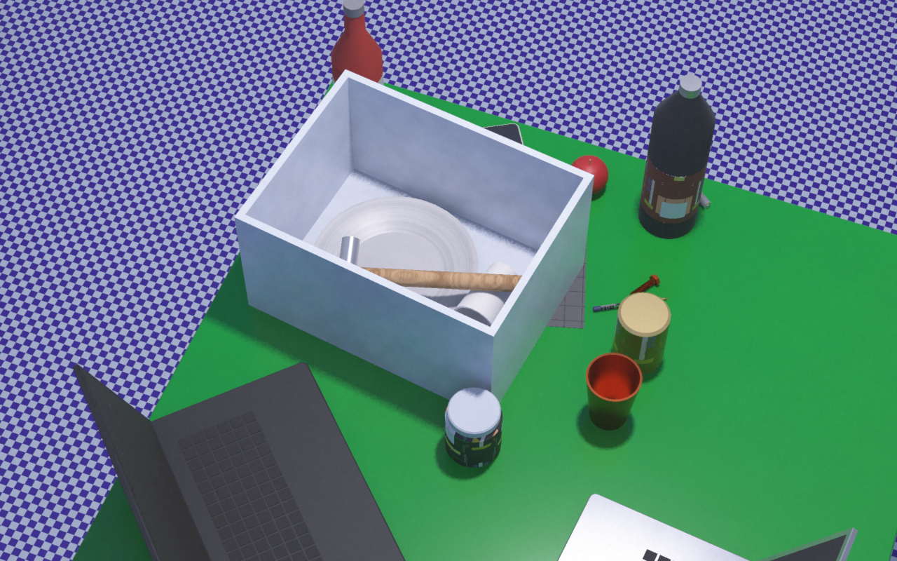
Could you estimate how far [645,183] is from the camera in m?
2.618

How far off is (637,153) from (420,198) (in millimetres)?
1248

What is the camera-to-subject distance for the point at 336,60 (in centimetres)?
261.9

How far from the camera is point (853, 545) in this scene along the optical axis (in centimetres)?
240.1

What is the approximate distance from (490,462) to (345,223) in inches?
17.68

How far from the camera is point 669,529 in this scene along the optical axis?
240.0cm

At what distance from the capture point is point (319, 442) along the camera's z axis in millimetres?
2472

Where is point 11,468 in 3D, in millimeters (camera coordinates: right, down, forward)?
(-844, 362, 3438)

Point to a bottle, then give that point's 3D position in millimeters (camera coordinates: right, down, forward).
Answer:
(676, 161), at (323, -168, 2523)

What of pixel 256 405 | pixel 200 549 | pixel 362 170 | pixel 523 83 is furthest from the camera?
pixel 523 83

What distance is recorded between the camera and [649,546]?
7.828 ft

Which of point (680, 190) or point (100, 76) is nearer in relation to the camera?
point (680, 190)

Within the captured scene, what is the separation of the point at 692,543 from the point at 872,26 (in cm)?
203.3

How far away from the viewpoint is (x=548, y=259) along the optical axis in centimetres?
242.8

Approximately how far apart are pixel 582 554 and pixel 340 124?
72.5 centimetres

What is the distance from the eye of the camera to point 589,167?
2684mm

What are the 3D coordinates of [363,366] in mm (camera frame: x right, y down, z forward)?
(-122, 123, 2555)

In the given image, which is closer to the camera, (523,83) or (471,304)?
(471,304)

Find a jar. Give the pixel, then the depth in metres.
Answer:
(473, 427), 2.388 metres
